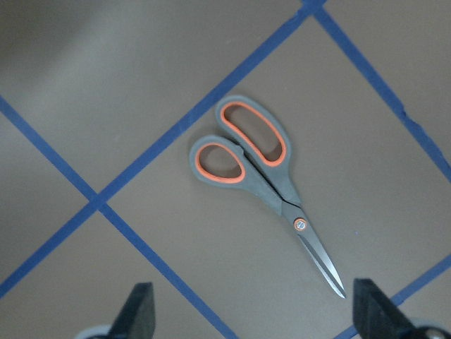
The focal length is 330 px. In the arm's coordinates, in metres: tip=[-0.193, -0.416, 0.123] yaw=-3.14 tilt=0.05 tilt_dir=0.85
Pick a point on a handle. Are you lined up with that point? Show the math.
Handle: pixel (276, 169)
Where the gripper would land: (246, 214)
Offset right in the image ≈ 0.025 m
Offset up in the image ≈ 0.042 m
Image right, in the arm's axes = (cos(yaw), sin(yaw)) = (cos(-3.14), sin(-3.14)) = (-1.000, -0.002)
Image up, in the arm's axes = (-sin(yaw), cos(yaw)) = (0.002, -1.000)
Move = offset right × image right + offset up × image up = 0.025 × (-1.000, -0.002) + 0.042 × (0.002, -1.000) = (-0.025, -0.042) m
New position = tip + move = (-0.193, -0.416) + (-0.025, -0.042) = (-0.218, -0.458) m
Length of the move = √((-0.025)² + (-0.042)²) = 0.049 m
Lined up (within 0.02 m)? 0.049 ≥ 0.02, so no
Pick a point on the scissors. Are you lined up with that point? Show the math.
Scissors: pixel (263, 176)
Where the gripper would land: (246, 214)
Offset right in the image ≈ 0.015 m
Offset up in the image ≈ 0.035 m
Image right, in the arm's axes = (cos(yaw), sin(yaw)) = (cos(-3.14), sin(-3.14)) = (-1.000, -0.002)
Image up, in the arm's axes = (-sin(yaw), cos(yaw)) = (0.002, -1.000)
Move = offset right × image right + offset up × image up = 0.015 × (-1.000, -0.002) + 0.035 × (0.002, -1.000) = (-0.015, -0.035) m
New position = tip + move = (-0.193, -0.416) + (-0.015, -0.035) = (-0.208, -0.451) m
Length of the move = √((-0.015)² + (-0.035)²) = 0.038 m
Lined up (within 0.02 m)? 0.038 ≥ 0.02, so no
